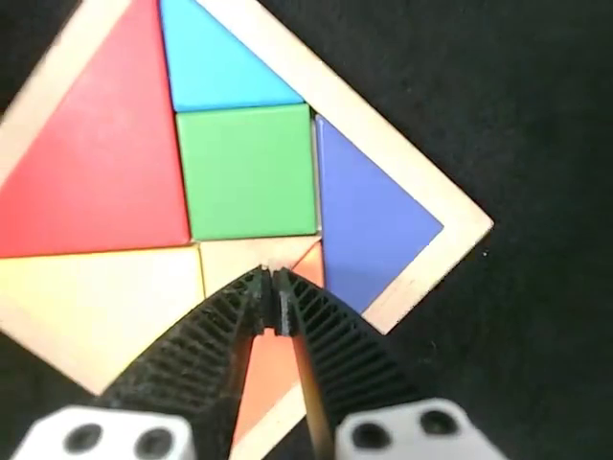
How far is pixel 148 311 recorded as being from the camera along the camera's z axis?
0.137 metres

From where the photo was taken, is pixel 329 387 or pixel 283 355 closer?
pixel 329 387

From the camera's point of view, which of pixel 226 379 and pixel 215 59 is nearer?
pixel 226 379

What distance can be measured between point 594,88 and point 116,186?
0.464ft

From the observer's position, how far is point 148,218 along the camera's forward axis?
129mm

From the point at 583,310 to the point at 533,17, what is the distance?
9.2 cm

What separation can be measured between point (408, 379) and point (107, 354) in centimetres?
9.9

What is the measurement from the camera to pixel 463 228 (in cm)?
13.3

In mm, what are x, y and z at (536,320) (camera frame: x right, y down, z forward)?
(77, 32, 142)

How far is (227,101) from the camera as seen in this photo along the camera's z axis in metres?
0.122

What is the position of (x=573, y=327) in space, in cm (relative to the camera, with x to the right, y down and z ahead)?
(8.9, 3.4, 14.3)

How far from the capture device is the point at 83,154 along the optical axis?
4.89 inches

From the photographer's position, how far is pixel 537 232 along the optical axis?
0.444ft

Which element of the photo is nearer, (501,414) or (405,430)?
(405,430)

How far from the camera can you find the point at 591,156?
0.429 ft

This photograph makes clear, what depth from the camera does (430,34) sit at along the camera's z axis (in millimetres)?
121

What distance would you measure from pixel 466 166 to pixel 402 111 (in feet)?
0.084

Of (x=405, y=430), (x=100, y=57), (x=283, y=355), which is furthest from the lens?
(x=283, y=355)

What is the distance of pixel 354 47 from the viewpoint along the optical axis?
0.121 meters

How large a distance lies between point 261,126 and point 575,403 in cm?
14.1

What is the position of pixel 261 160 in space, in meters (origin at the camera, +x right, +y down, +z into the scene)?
(-0.012, -0.018, 0.126)

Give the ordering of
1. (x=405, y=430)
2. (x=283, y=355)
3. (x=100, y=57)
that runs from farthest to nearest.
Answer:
(x=283, y=355)
(x=100, y=57)
(x=405, y=430)

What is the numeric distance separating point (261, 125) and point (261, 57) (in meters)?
0.018
